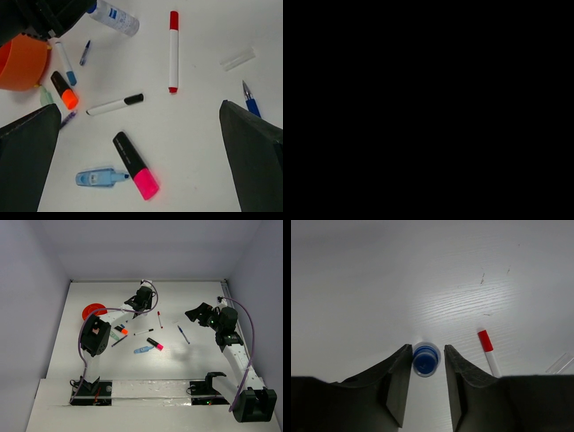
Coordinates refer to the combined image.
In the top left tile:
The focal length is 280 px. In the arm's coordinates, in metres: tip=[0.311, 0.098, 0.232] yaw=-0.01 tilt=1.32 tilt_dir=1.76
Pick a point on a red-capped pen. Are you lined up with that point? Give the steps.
Red-capped pen: pixel (173, 50)
Going straight down, the gripper lands at: (267, 144)
Error right in the image ≈ -0.105 m
Error up in the image ≈ 0.141 m
Image right, in the arm's axes = (cos(yaw), sin(yaw)) = (cos(-0.01), sin(-0.01)) = (1.000, -0.010)
Image up, in the arm's axes = (-sin(yaw), cos(yaw)) = (0.010, 1.000)
Move = error right * image right + error up * image up = -0.105 * (1.000, -0.010) + 0.141 * (0.010, 1.000) = (-0.104, 0.142) m
Target = tip + move = (0.311, 0.098) + (-0.104, 0.142) = (0.207, 0.240) m
Distance to move = sqrt((-0.104)^2 + 0.142^2) = 0.176 m
Lined up (within 0.02 m)? 0.176 >= 0.02, so no
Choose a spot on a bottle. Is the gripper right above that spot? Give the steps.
Bottle: pixel (116, 18)
Going straight down, the gripper lands at: (267, 144)
Error right in the image ≈ -0.172 m
Error up in the image ≈ 0.197 m
Image right, in the arm's axes = (cos(yaw), sin(yaw)) = (cos(-0.01), sin(-0.01)) = (1.000, -0.010)
Image up, in the arm's axes = (-sin(yaw), cos(yaw)) = (0.010, 1.000)
Move = error right * image right + error up * image up = -0.172 * (1.000, -0.010) + 0.197 * (0.010, 1.000) = (-0.170, 0.199) m
Target = tip + move = (0.311, 0.098) + (-0.170, 0.199) = (0.141, 0.297) m
Distance to move = sqrt((-0.170)^2 + 0.199^2) = 0.262 m
Lined up (within 0.02 m)? 0.262 >= 0.02, so no
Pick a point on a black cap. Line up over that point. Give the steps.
Black cap: pixel (134, 100)
Going straight down, the gripper lands at: (267, 144)
Error right in the image ≈ -0.180 m
Error up in the image ≈ 0.081 m
Image right, in the arm's axes = (cos(yaw), sin(yaw)) = (cos(-0.01), sin(-0.01)) = (1.000, -0.010)
Image up, in the arm's axes = (-sin(yaw), cos(yaw)) = (0.010, 1.000)
Move = error right * image right + error up * image up = -0.180 * (1.000, -0.010) + 0.081 * (0.010, 1.000) = (-0.179, 0.083) m
Target = tip + move = (0.311, 0.098) + (-0.179, 0.083) = (0.132, 0.181) m
Distance to move = sqrt((-0.179)^2 + 0.083^2) = 0.197 m
Already lined up (within 0.02 m)? 0.197 >= 0.02, so no
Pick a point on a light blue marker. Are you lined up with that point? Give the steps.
Light blue marker: pixel (98, 177)
Going straight down, the gripper lands at: (267, 144)
Error right in the image ≈ -0.253 m
Error up in the image ≈ -0.028 m
Image right, in the arm's axes = (cos(yaw), sin(yaw)) = (cos(-0.01), sin(-0.01)) = (1.000, -0.010)
Image up, in the arm's axes = (-sin(yaw), cos(yaw)) = (0.010, 1.000)
Move = error right * image right + error up * image up = -0.253 * (1.000, -0.010) + (-0.028) * (0.010, 1.000) = (-0.253, -0.025) m
Target = tip + move = (0.311, 0.098) + (-0.253, -0.025) = (0.058, 0.073) m
Distance to move = sqrt((-0.253)^2 + (-0.025)^2) = 0.254 m
Lined up (within 0.02 m)? 0.254 >= 0.02, so no
